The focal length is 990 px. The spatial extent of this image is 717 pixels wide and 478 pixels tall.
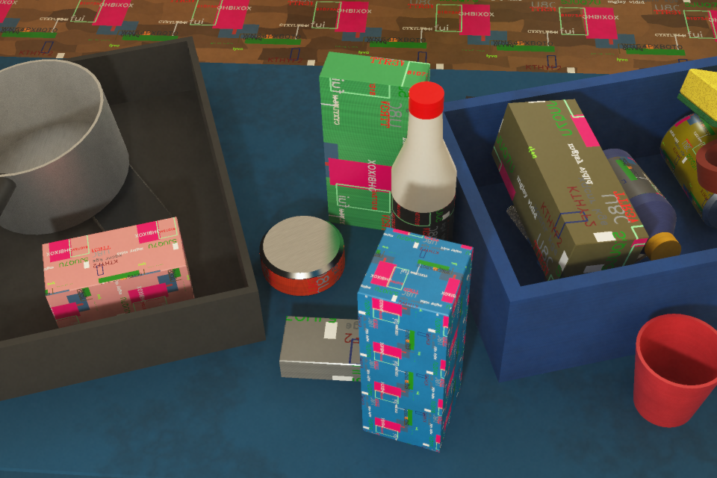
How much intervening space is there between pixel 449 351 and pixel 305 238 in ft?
0.875

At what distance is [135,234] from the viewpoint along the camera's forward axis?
94.8 centimetres

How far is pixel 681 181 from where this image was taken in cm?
104.1

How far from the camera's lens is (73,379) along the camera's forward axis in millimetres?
924

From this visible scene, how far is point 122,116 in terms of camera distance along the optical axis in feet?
3.871

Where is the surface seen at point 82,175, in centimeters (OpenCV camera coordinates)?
(-28.1, -6.5, 101.2)

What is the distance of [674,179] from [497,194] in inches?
7.70

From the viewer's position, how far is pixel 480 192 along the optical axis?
1081 mm

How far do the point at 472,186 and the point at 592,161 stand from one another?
117 mm

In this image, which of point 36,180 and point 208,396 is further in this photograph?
point 36,180

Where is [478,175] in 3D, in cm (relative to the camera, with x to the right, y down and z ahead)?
(12.9, -6.8, 107.3)

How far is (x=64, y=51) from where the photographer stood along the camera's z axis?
8.677 feet

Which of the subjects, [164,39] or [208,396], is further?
[164,39]

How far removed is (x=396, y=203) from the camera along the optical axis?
918mm

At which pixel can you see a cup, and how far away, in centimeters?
(675, 361), 89.8 centimeters

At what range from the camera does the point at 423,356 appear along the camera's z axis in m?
0.774

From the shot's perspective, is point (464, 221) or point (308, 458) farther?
point (464, 221)

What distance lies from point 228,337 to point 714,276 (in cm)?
44.5
